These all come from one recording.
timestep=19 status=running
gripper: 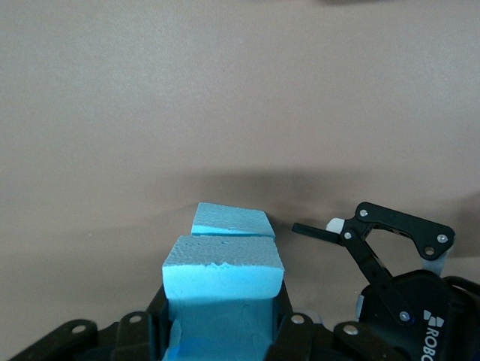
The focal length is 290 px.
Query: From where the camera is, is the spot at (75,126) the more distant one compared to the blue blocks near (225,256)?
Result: Yes.
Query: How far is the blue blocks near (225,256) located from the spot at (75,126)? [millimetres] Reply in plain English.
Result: The distance is about 181 mm.
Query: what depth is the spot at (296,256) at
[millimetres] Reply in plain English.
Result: Close to 274 mm.
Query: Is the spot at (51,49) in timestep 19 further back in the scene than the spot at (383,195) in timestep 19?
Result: No.
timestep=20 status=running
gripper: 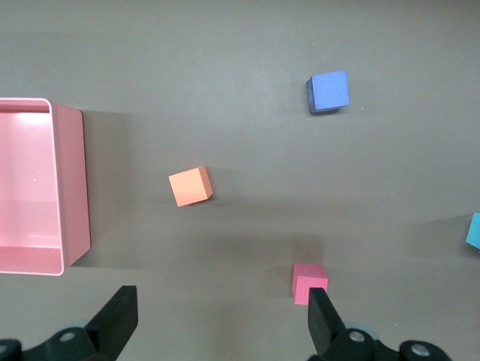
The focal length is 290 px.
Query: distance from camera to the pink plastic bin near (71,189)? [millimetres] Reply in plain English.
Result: Looks like 554 mm.
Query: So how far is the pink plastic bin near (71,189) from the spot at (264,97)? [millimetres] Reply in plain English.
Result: The distance is about 410 mm.
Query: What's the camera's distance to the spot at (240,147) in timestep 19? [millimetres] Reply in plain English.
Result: Looks like 248 mm.
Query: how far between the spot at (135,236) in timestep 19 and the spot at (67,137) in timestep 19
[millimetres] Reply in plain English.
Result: I'd say 99 mm.
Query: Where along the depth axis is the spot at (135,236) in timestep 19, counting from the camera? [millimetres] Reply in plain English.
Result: The spot at (135,236) in timestep 19 sits about 257 mm away.
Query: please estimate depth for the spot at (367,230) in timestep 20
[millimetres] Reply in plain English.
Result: Estimated at 589 mm.
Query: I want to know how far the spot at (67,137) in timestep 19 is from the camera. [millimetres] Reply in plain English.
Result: 235 mm.
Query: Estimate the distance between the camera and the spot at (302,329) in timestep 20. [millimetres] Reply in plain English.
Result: About 631 mm from the camera.
